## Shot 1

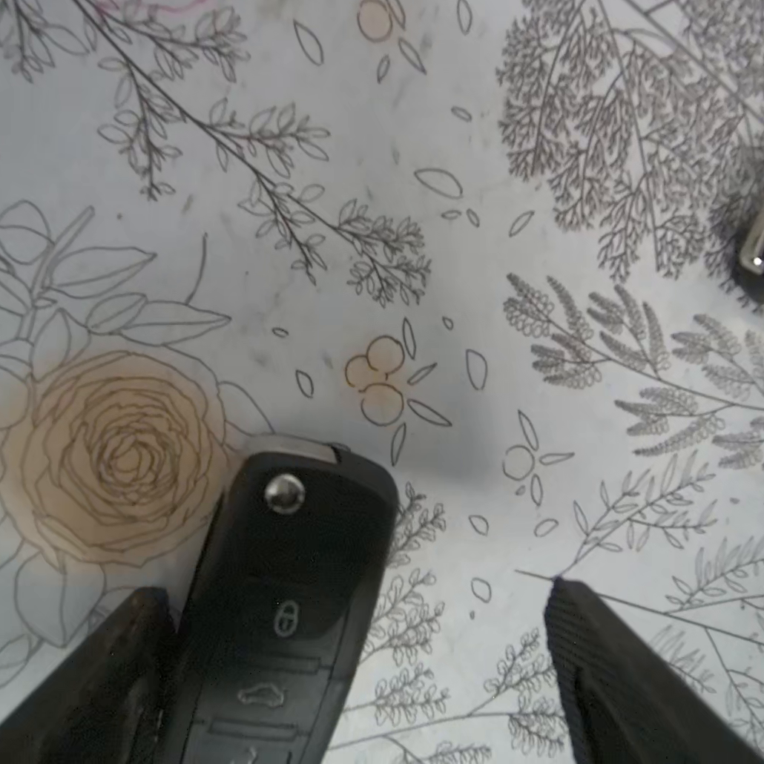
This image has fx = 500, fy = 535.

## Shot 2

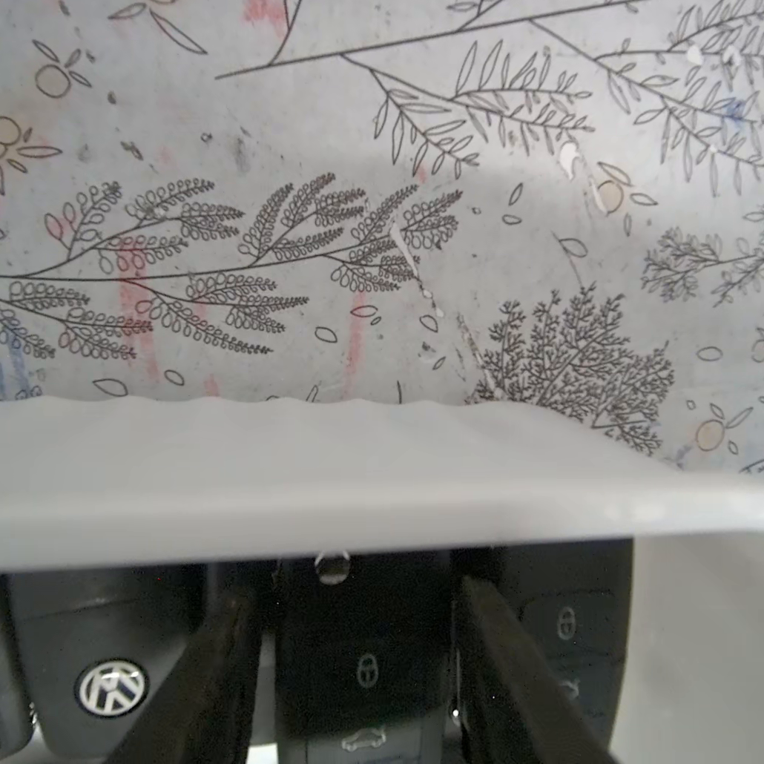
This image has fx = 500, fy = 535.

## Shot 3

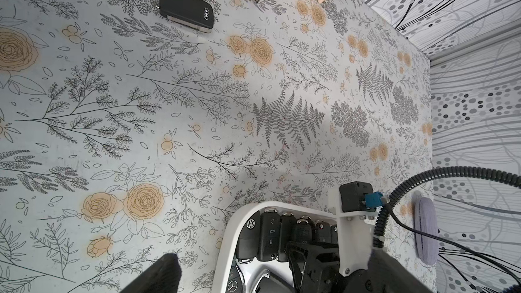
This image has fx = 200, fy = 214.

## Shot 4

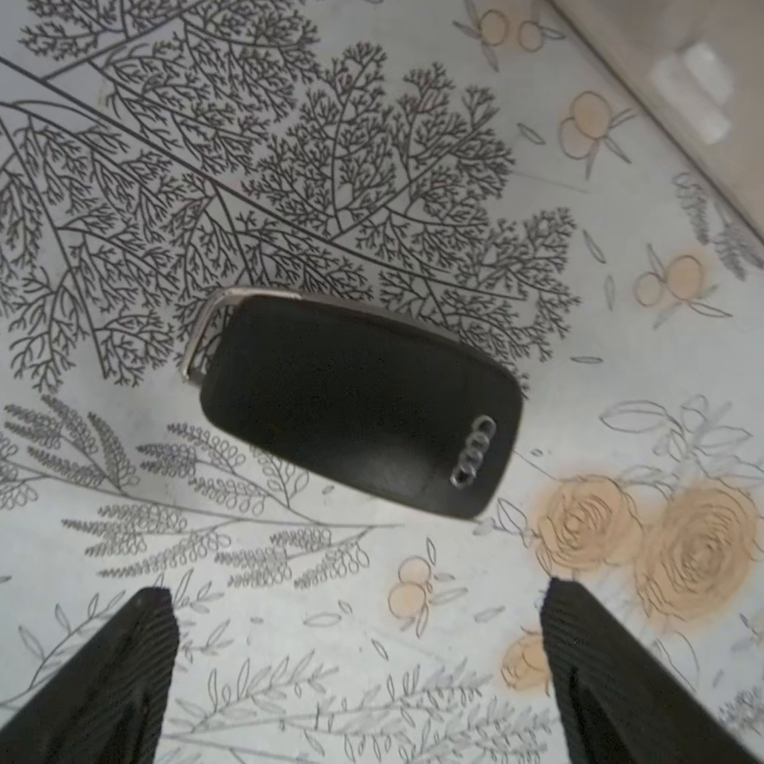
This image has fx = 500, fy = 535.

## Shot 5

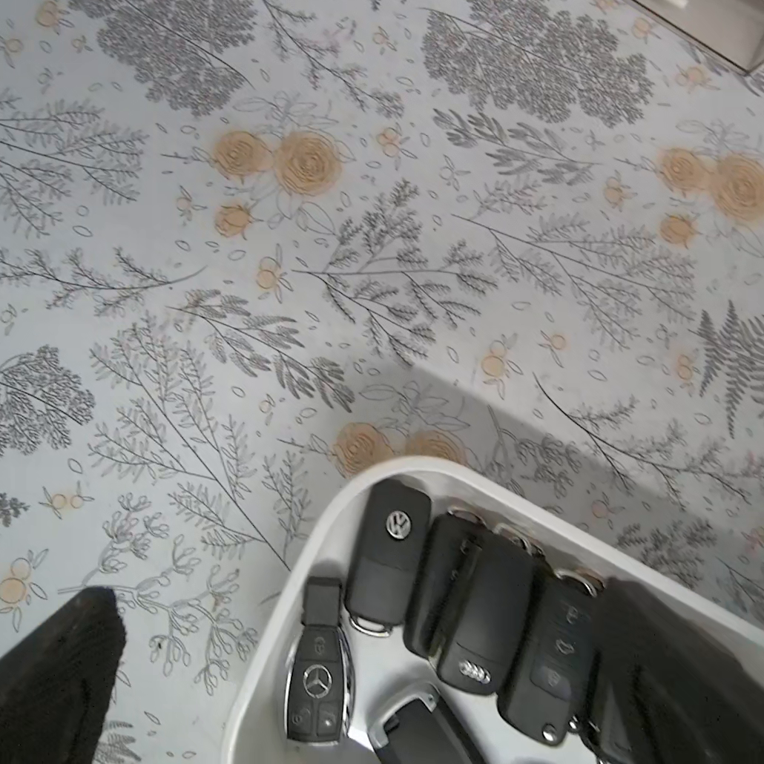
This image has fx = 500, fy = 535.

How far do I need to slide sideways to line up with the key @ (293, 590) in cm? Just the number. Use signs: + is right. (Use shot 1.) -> -1.0
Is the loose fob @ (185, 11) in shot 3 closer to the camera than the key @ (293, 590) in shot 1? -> No
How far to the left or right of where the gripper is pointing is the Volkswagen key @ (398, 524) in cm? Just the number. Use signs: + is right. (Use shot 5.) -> +2.4
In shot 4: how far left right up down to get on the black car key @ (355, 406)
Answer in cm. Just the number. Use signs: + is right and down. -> +0.1, -3.1
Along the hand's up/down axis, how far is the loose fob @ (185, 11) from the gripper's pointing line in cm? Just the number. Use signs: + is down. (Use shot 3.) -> -12.1
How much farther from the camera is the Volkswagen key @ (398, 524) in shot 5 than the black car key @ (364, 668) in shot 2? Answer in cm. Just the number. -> 16.8
